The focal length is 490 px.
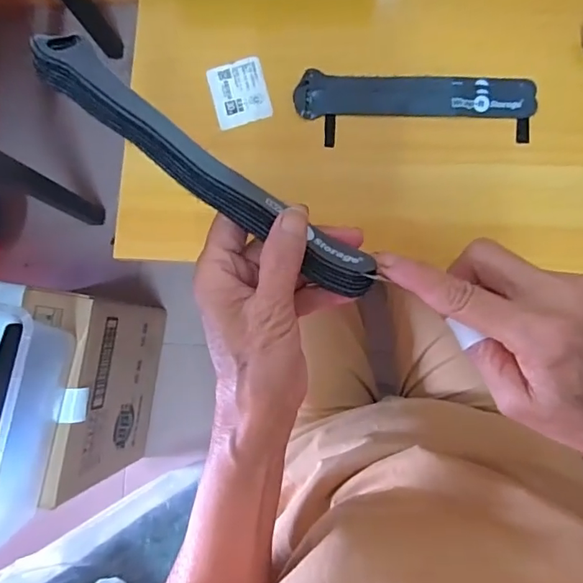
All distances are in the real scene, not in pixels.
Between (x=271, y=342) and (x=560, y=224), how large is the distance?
1.045ft

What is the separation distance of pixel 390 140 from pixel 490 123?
0.273 ft

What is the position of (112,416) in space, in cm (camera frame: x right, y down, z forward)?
(-28.2, 19.7, 77.1)

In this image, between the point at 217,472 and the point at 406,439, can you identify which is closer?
the point at 217,472

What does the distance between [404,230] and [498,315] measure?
226 mm

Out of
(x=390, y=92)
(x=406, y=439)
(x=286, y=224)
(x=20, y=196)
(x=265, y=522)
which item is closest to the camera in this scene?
(x=286, y=224)

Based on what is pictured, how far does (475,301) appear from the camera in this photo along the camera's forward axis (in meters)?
0.219

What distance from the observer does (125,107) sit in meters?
0.239

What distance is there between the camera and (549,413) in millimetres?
220

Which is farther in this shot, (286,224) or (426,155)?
(426,155)

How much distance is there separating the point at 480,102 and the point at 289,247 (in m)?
0.278

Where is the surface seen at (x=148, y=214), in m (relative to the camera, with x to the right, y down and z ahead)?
(-0.133, -0.071, 0.454)

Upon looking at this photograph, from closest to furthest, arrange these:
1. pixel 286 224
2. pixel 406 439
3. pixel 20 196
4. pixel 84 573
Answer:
1. pixel 286 224
2. pixel 406 439
3. pixel 84 573
4. pixel 20 196

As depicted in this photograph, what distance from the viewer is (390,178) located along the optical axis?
1.387ft

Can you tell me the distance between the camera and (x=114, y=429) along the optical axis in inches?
30.76

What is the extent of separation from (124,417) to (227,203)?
67.3cm

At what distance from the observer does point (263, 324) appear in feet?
0.762

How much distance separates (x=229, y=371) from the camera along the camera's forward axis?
0.782ft

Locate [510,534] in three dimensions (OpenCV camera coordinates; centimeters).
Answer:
(11.0, 12.2, 24.6)

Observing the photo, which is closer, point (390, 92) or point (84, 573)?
point (390, 92)

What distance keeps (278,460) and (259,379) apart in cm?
7.2

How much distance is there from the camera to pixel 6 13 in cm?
96.1

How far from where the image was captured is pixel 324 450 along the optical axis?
40.5 centimetres
